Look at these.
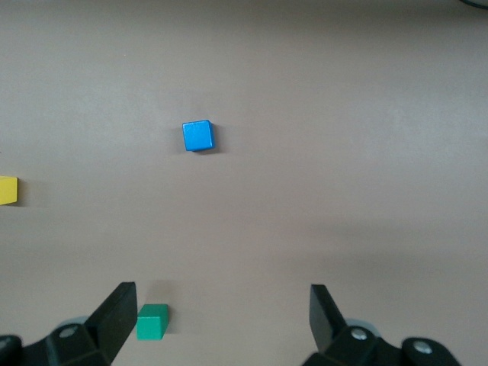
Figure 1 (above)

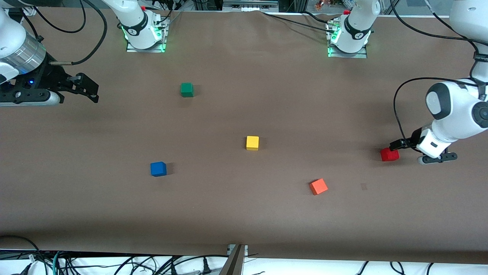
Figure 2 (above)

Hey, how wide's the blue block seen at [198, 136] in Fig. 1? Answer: About 5.7 cm.
